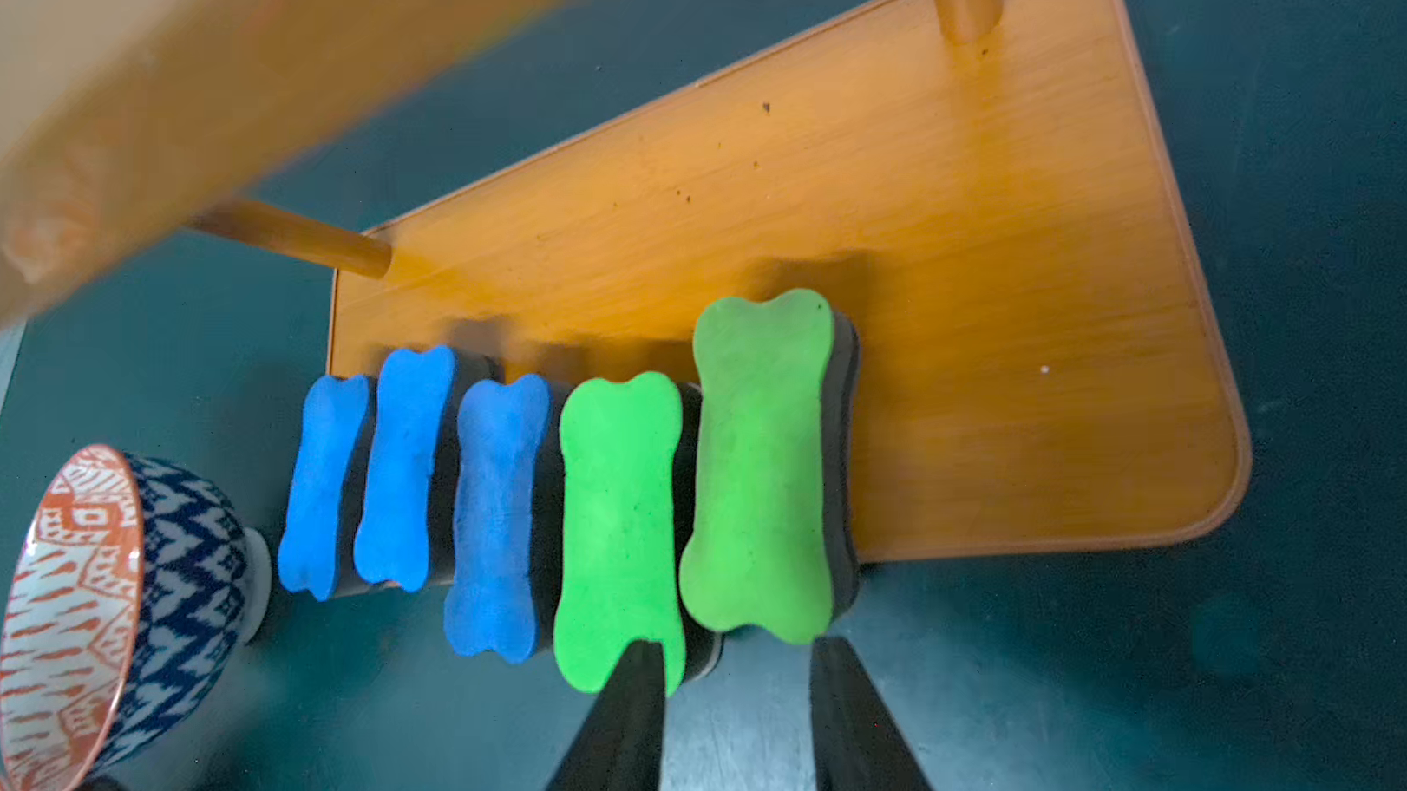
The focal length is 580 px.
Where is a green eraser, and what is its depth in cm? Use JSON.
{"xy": [769, 568], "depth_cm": 11.8}
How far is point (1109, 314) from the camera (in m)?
0.131
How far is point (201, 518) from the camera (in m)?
0.222
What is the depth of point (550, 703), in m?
0.180
